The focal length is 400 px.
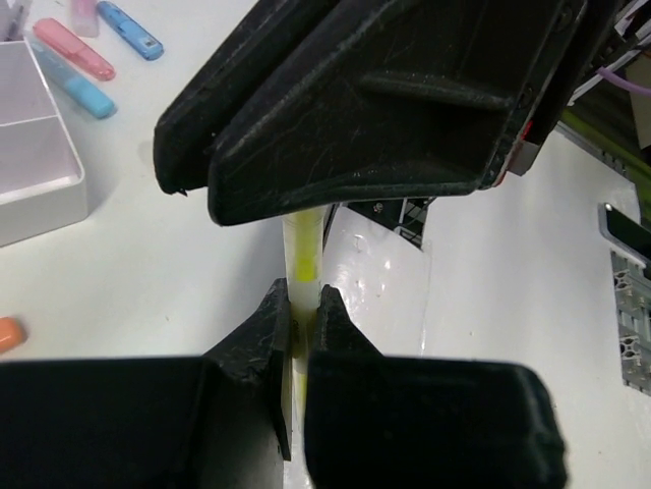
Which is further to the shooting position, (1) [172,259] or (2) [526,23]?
(1) [172,259]

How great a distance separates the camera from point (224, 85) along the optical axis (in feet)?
0.245

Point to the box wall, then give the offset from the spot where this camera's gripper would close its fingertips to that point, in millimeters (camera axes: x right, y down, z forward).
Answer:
(41, 199), offset (-213, -54, 155)

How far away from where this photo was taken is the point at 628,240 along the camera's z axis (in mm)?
730

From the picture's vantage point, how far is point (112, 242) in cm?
37.3

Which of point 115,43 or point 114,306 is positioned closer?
point 114,306

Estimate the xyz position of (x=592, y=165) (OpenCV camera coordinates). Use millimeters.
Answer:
(540, -167, 799)

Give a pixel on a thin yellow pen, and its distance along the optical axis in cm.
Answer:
(302, 259), 10.7 cm

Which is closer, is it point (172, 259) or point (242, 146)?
point (242, 146)

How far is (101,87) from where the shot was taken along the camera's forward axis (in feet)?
1.398

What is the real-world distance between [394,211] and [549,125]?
0.419m

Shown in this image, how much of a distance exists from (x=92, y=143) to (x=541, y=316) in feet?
2.017

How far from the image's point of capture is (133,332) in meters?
0.352

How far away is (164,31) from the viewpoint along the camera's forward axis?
1.598ft

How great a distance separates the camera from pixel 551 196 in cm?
70.1

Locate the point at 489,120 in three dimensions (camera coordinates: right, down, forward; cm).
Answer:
(4.2, -3.2, 10.1)

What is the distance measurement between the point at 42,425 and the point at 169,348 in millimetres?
358

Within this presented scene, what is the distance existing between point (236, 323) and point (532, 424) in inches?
15.02

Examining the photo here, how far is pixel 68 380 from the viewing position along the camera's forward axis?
33 millimetres
